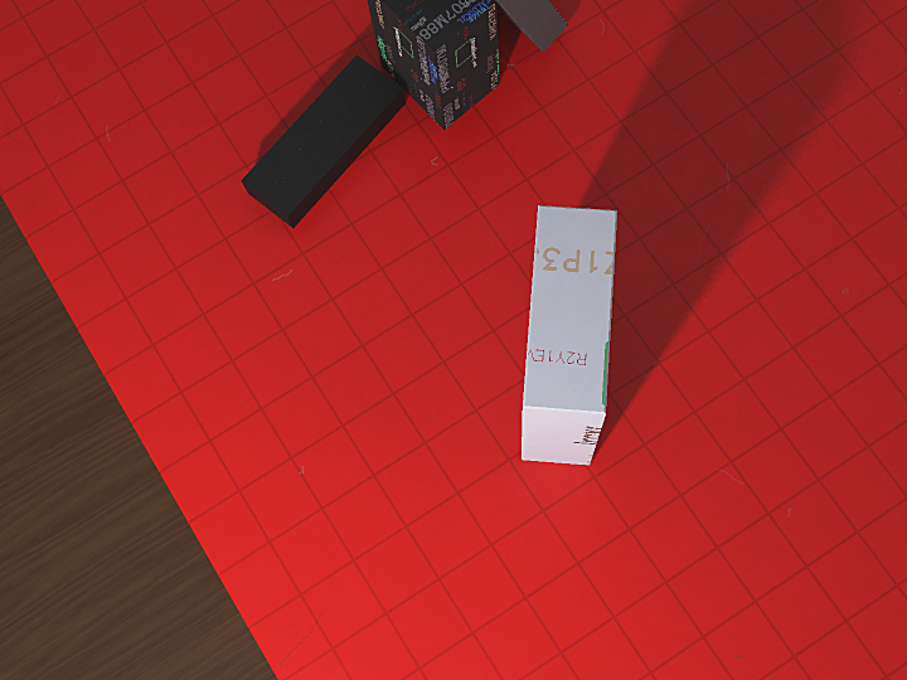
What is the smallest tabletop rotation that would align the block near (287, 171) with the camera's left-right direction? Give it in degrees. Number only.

51

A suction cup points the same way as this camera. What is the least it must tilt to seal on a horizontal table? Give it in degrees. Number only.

17

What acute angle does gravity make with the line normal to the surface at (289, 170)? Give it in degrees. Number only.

0

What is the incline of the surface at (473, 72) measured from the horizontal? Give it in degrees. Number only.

90

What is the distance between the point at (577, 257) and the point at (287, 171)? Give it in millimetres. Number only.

198

